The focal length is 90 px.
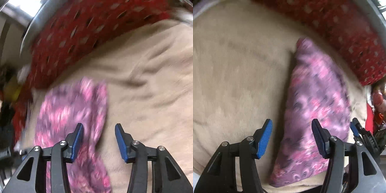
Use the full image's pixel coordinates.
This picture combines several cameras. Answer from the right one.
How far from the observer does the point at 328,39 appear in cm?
34.5

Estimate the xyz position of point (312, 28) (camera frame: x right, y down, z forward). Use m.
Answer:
(0.101, -0.319, 0.332)

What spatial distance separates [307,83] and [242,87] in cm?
12.5

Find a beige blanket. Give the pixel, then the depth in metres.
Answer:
(229, 74), 0.149 metres

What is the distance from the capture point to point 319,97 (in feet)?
0.59

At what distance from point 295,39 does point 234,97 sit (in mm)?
249

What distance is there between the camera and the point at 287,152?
13.6cm

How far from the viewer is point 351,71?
432 millimetres

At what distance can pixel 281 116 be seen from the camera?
0.597 feet

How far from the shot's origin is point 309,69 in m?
0.18

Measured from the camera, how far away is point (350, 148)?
0.200 feet

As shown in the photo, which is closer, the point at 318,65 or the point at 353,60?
the point at 318,65

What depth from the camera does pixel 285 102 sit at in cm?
19.3

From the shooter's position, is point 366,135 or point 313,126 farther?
point 366,135

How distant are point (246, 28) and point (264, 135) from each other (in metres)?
0.27

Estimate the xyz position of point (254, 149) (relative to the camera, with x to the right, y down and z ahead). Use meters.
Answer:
(-0.031, 0.045, 0.064)

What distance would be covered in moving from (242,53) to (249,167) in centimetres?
20.7
